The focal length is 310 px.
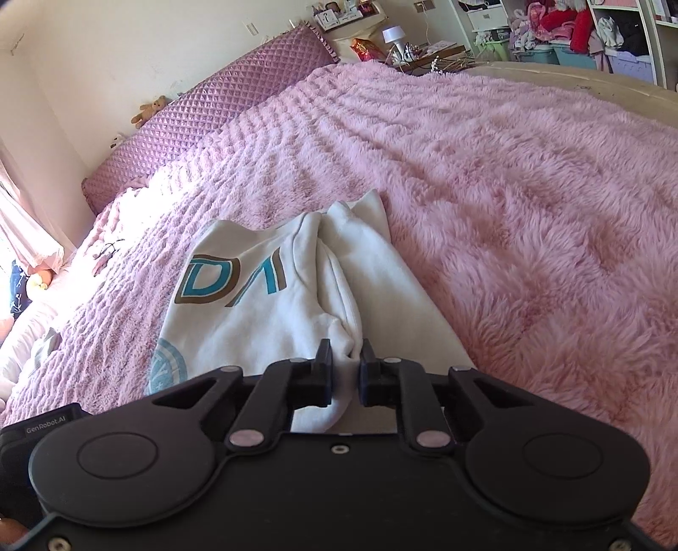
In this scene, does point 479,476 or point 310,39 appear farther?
point 310,39

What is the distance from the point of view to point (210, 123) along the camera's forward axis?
168.6 centimetres

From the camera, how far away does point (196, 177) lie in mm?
1385

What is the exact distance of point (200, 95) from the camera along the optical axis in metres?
1.626

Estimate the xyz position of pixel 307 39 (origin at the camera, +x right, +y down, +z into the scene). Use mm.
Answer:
(-195, -1491, 1584)

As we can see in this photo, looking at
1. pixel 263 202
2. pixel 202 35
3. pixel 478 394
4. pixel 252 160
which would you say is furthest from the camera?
pixel 202 35

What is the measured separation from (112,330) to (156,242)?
1.282ft

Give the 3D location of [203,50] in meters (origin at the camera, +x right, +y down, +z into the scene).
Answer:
(-0.948, -1.569, 1.643)

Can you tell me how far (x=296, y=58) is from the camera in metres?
1.619

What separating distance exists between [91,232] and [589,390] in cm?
194.0

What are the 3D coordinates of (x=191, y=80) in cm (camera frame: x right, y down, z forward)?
(-103.5, -136.3, 173.1)

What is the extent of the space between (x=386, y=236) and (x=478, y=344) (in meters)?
0.133

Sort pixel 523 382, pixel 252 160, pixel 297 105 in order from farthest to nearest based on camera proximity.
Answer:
pixel 297 105, pixel 252 160, pixel 523 382

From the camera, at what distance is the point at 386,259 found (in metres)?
0.225

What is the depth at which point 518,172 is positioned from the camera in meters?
0.227

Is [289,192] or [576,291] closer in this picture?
[576,291]

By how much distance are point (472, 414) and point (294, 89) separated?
5.922 feet

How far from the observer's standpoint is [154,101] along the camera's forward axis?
1.696m

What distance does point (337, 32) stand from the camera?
1618 millimetres

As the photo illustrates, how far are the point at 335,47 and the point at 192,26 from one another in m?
1.056

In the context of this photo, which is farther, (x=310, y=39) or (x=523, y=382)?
(x=310, y=39)

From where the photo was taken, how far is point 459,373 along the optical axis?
0.085 m

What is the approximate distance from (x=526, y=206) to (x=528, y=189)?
22mm
